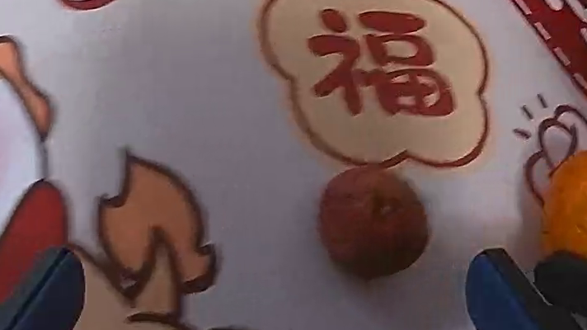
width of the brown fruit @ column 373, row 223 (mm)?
30 millimetres
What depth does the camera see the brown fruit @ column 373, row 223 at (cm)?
12.8 centimetres
